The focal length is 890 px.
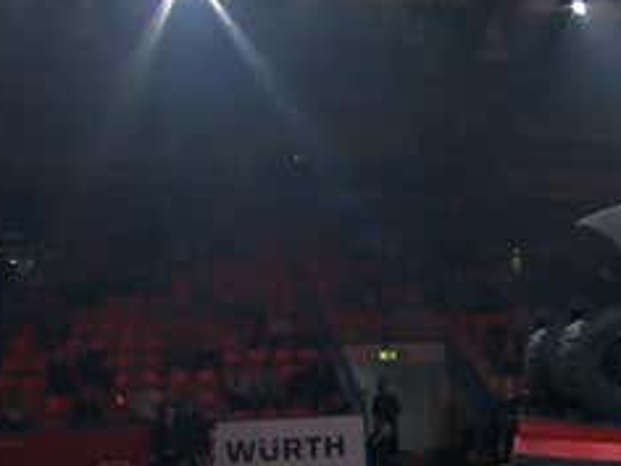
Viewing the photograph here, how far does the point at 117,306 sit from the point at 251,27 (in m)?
5.14

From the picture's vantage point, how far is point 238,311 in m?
15.8

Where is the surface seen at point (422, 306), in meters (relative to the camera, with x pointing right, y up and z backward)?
(2.01, -1.32, -15.82)

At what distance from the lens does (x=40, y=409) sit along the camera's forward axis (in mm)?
12500

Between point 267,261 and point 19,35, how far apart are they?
5681mm

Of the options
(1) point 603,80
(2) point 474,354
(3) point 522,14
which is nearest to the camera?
(3) point 522,14

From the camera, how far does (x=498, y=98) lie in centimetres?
1782

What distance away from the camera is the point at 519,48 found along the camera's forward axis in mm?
12347

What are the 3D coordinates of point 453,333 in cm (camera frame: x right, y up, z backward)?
(236, -164, -1444)

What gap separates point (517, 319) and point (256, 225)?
6.58m

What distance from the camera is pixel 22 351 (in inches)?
537

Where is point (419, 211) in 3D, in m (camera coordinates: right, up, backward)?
(2.38, 0.45, -19.20)

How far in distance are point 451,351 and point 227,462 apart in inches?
176

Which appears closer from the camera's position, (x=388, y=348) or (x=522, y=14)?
(x=522, y=14)

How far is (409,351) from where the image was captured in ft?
47.7

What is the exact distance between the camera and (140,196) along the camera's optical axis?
62.3 feet

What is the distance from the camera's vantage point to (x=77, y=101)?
18.1 meters

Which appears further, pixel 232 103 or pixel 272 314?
pixel 232 103

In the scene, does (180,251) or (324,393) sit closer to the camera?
(324,393)

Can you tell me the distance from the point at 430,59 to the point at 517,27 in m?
3.40

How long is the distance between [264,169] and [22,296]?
18.7ft

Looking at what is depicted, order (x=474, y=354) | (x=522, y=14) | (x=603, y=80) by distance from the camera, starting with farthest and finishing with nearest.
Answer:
(x=603, y=80) > (x=474, y=354) > (x=522, y=14)

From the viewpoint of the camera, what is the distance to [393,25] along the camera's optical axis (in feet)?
45.2
